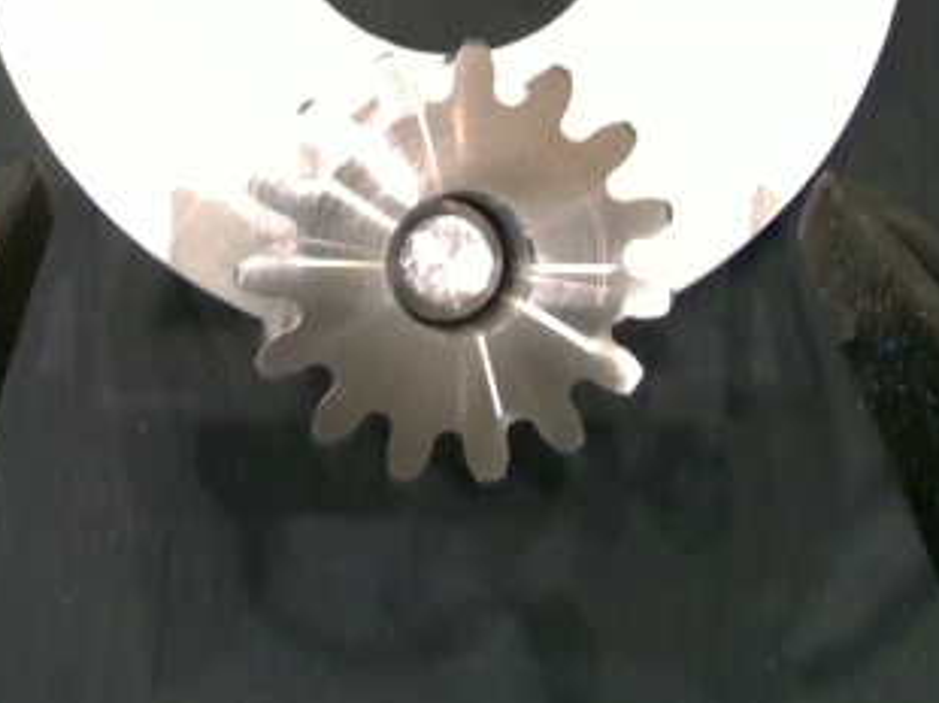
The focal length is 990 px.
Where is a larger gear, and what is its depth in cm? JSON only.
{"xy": [455, 277], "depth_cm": 10.8}
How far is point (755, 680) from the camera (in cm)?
15.6
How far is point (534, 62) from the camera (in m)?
0.142
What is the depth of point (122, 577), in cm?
15.0
